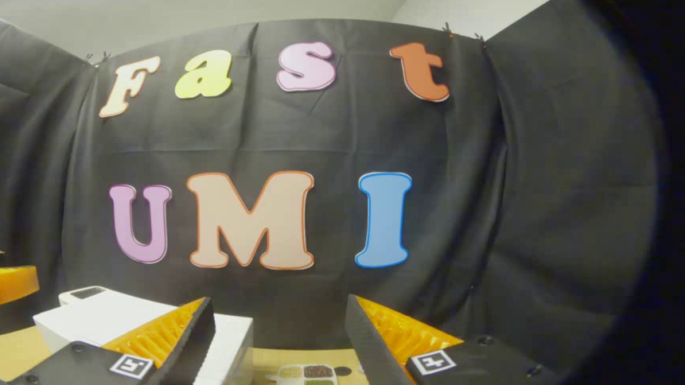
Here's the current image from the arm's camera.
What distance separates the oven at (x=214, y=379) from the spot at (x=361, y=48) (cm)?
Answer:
~106.2 centimetres
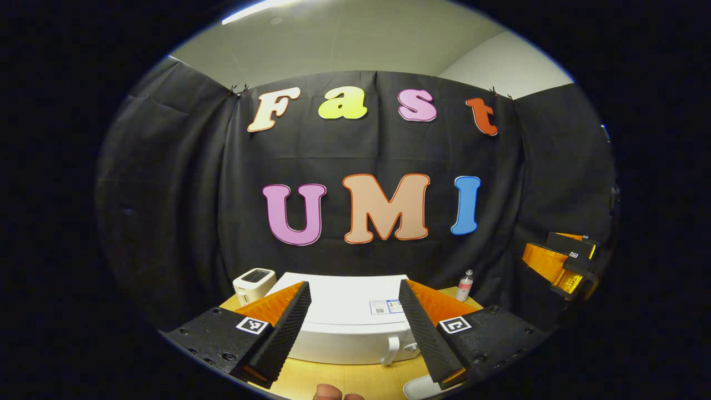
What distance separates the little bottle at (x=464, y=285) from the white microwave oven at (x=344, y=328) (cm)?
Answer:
~56.1 centimetres
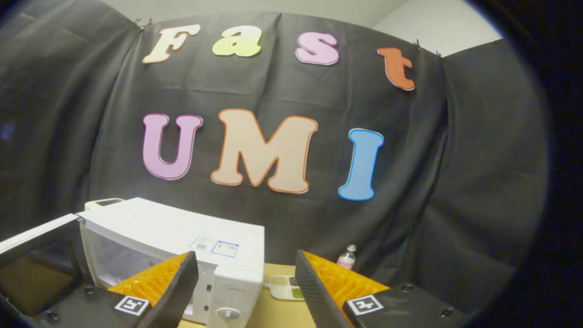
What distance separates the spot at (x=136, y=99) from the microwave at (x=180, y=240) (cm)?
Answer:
~79.5 centimetres
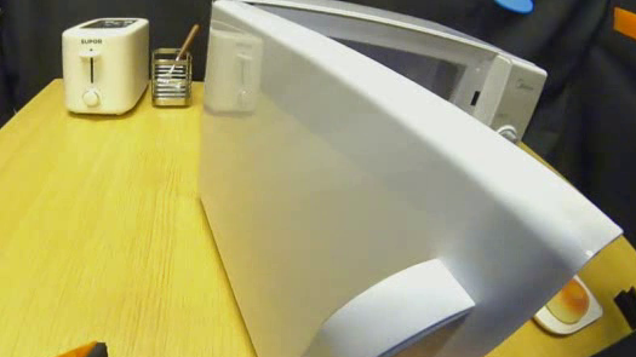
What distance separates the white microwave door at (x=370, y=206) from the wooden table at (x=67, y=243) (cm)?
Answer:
~30.4 centimetres
